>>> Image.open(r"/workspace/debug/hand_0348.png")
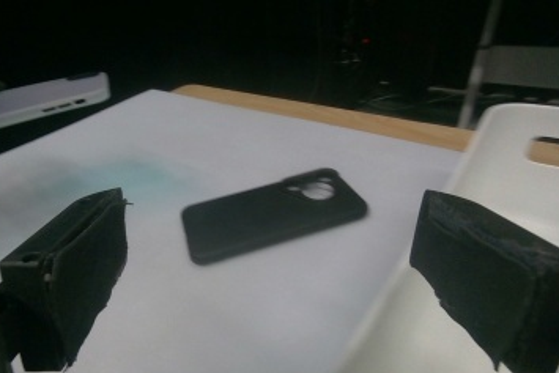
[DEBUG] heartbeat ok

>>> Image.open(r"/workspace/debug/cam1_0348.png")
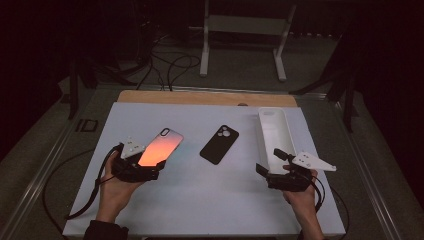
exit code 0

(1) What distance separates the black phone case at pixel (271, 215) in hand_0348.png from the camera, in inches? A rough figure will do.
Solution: Close to 12 inches.
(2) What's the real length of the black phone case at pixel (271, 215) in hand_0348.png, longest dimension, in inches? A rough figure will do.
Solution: Roughly 6 inches at its longest.
